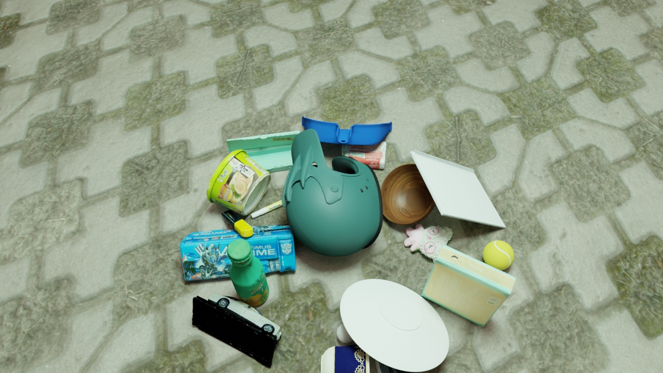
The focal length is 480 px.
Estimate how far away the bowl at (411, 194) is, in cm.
112.6
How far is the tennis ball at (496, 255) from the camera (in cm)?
105.1
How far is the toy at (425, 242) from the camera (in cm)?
108.9
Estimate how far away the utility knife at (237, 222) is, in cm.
108.0
